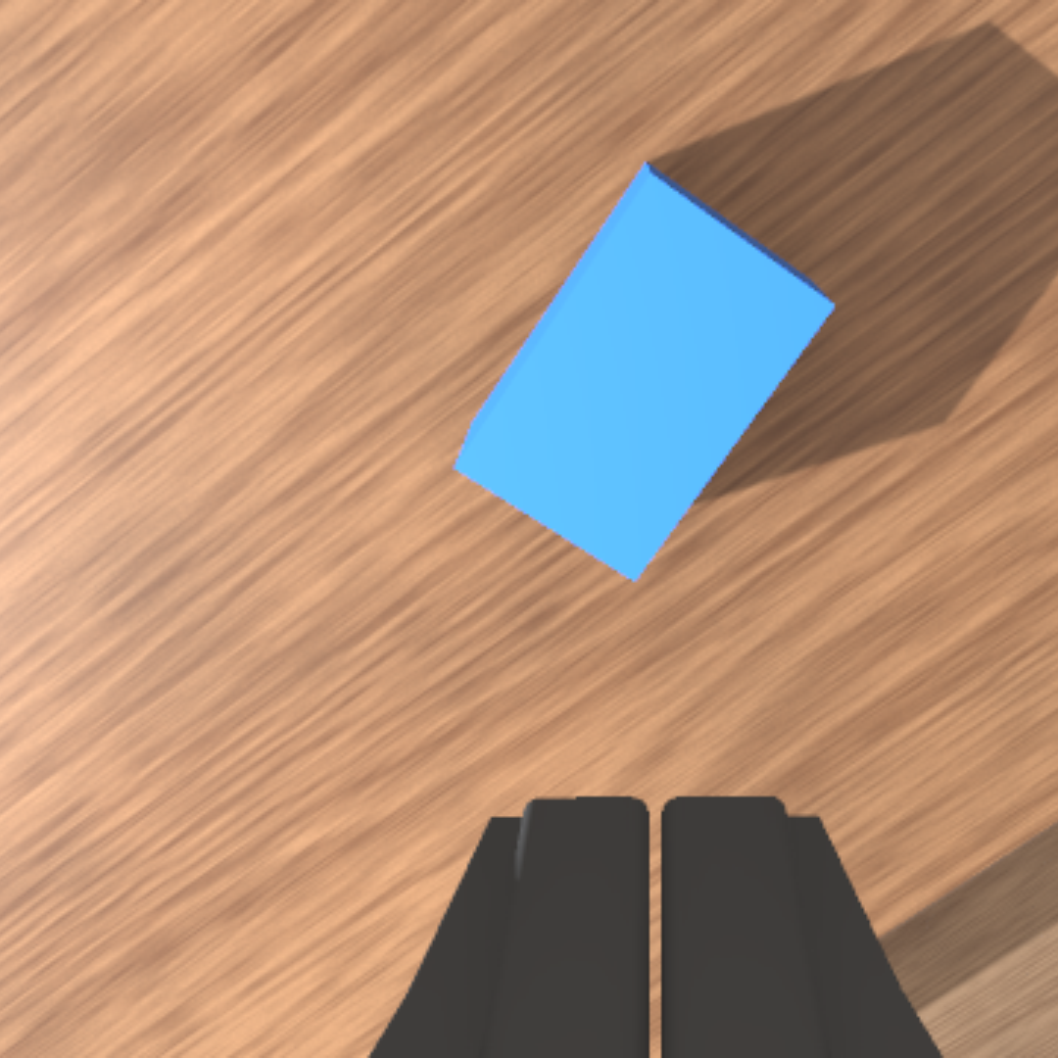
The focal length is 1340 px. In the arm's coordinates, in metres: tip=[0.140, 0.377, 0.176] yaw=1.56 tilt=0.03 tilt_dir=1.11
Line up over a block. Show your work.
Block: pixel (642, 374)
Spot straight below the gripper: (630, 456)
Error right in the image ≈ 0.002 m
Error up in the image ≈ 0.012 m
Image right, in the arm's axes = (cos(yaw), sin(yaw)) = (cos(1.56), sin(1.56)) = (0.011, 1.000)
Image up, in the arm's axes = (-sin(yaw), cos(yaw)) = (-1.000, 0.011)
Move = error right × image right + error up × image up = 0.002 × (0.011, 1.000) + 0.012 × (-1.000, 0.011) = (-0.012, 0.002) m
New position = tip + move = (0.140, 0.377) + (-0.012, 0.002) = (0.128, 0.379) m
Length of the move = √((-0.012)² + 0.002²) = 0.012 m
Lined up to begin with (within 0.02 m)? 0.012 < 0.02, so yes
